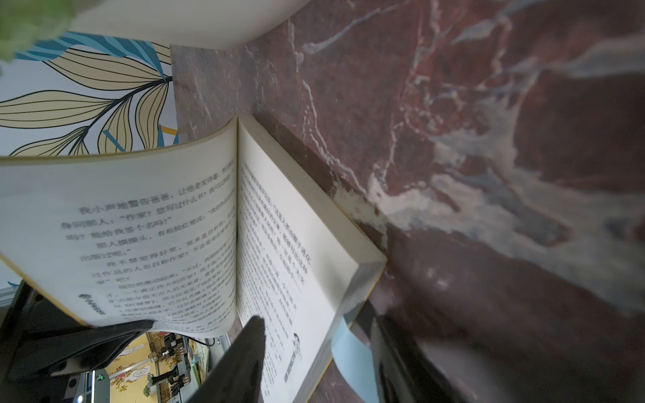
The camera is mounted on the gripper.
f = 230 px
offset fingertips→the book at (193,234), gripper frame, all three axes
left by 8.1 centimeters; up by 0.2 centimeters; forward by 5.9 centimeters
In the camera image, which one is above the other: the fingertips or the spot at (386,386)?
the fingertips
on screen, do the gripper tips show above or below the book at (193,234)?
below
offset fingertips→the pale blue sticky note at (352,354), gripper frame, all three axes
right by 1.5 centimeters; down by 1.5 centimeters; back by 0.2 centimeters
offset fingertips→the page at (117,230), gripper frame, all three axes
left by 10.6 centimeters; up by 2.0 centimeters; forward by 3.6 centimeters
